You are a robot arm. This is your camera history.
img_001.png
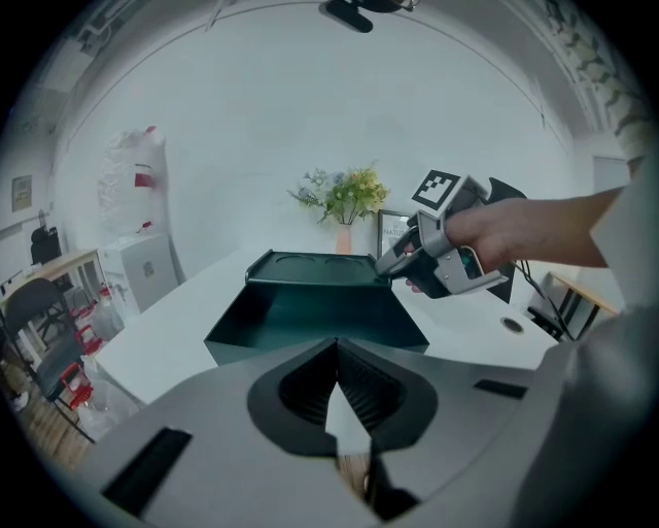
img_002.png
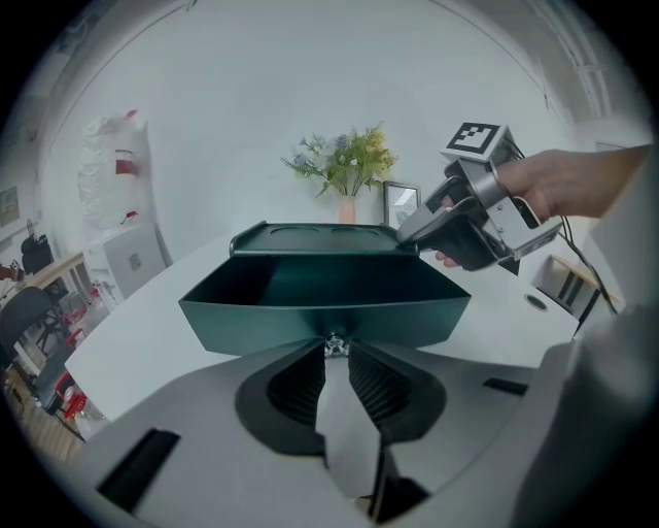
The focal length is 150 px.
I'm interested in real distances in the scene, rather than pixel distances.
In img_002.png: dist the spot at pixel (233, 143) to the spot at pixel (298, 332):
0.64m
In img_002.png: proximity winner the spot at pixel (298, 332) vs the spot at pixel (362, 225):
the spot at pixel (298, 332)
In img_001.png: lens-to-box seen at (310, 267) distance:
0.30m
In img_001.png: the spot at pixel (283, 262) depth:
0.31m
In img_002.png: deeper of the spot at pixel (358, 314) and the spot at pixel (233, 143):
the spot at pixel (233, 143)
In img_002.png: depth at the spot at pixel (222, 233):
0.54m
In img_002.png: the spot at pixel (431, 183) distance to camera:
0.52m
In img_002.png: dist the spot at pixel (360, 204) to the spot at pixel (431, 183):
0.31m
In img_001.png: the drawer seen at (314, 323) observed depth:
0.26m
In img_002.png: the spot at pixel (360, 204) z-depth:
0.55m
